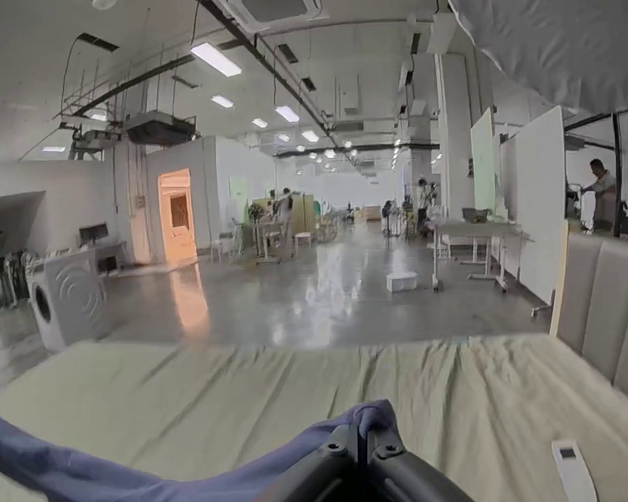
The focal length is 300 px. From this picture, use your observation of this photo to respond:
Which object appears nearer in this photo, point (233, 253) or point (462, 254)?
point (462, 254)

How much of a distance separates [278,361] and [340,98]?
826.7cm

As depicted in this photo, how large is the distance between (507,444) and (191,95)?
8.85 m

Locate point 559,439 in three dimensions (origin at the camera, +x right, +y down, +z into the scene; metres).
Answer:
(0.438, 0.330, 0.343)

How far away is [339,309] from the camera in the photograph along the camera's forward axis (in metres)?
2.83

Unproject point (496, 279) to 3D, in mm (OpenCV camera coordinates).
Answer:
(2178, 291, 3167)

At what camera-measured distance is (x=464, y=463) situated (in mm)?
365

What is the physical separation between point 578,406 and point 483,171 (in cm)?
380.9

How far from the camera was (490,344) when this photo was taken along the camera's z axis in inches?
30.15

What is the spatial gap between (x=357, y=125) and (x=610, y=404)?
8.06 meters

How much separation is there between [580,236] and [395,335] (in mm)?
1599

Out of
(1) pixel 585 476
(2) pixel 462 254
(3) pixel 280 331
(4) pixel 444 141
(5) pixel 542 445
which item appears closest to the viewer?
(1) pixel 585 476

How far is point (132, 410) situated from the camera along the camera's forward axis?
0.61 meters

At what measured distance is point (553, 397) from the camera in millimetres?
460

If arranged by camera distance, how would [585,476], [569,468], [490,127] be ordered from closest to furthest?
[585,476] → [569,468] → [490,127]

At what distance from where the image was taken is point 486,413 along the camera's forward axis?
0.48 m

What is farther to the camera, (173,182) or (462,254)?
(173,182)

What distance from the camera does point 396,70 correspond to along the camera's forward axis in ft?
21.91

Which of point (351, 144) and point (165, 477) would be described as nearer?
point (165, 477)

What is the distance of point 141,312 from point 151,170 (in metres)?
5.36

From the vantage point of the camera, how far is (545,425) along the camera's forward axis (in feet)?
1.28

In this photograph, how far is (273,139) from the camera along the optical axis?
786.6 centimetres

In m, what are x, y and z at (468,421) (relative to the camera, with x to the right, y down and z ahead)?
(0.295, 0.328, 0.468)
